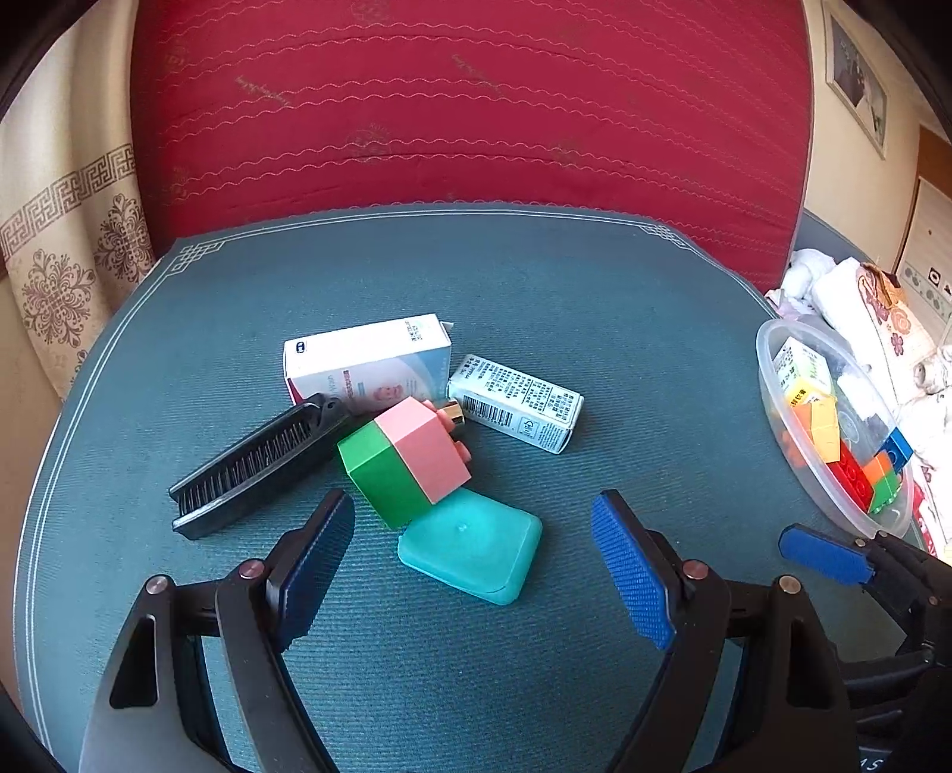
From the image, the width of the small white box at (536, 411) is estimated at 31 millimeters.
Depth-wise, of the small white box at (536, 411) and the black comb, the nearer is the black comb.
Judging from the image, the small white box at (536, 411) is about 63 millimeters long.
